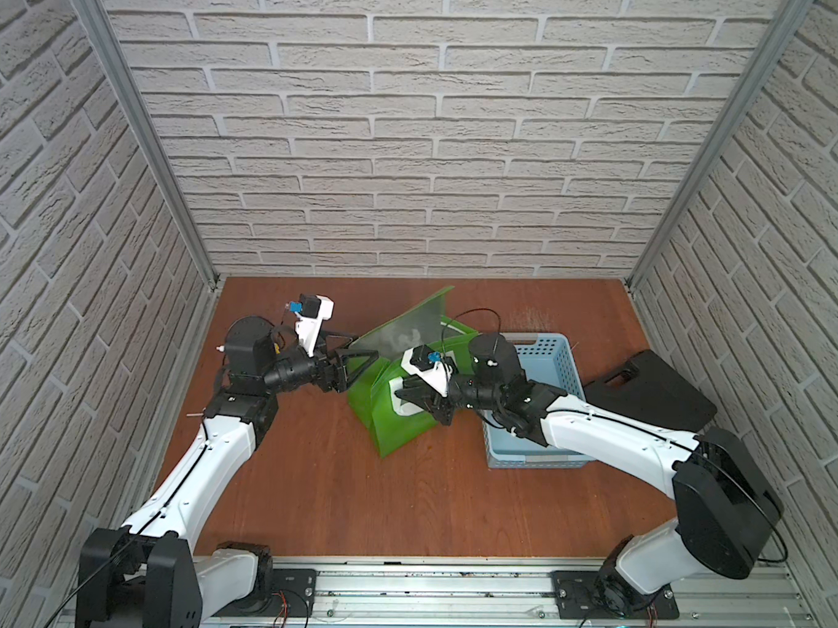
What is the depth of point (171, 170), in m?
1.00
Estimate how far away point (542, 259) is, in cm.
122.6
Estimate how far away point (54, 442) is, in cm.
70.8
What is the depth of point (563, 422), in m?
0.58
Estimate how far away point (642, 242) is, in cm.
116.9
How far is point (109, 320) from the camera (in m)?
0.84
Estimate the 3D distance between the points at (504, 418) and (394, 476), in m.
0.34
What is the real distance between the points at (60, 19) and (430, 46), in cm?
61.0
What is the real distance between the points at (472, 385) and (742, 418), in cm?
58.5
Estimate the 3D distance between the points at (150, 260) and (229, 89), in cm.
39.8
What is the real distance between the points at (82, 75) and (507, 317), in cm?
99.6
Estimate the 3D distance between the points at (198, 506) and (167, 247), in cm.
77.0
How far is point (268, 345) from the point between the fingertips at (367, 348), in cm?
17.9
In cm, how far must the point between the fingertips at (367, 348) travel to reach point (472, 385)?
18.4
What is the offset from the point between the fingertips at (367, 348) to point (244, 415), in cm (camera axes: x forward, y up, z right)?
-16.7, -7.7, -14.9
